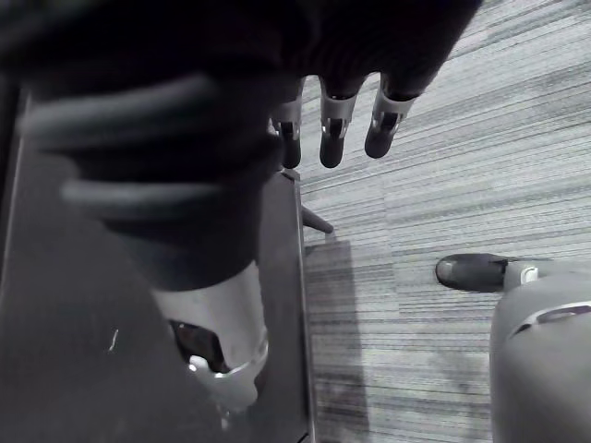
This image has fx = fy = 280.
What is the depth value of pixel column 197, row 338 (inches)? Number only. 2.7
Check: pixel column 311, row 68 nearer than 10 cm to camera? Yes.
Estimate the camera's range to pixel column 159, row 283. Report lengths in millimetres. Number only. 62
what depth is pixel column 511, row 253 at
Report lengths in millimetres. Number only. 537
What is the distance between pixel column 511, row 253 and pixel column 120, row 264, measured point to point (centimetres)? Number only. 65.0
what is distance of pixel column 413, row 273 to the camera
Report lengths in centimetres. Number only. 62.5
